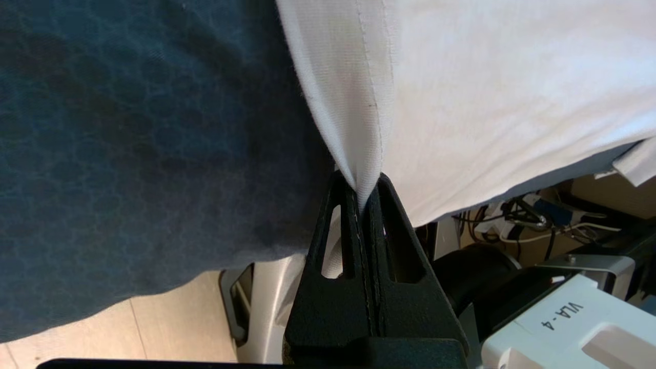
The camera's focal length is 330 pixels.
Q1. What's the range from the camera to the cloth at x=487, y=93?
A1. 144 millimetres

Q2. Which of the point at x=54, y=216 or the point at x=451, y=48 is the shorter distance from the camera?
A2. The point at x=54, y=216

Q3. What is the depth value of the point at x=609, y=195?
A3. 1126 millimetres

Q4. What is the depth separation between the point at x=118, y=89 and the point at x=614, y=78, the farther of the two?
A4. 115 millimetres

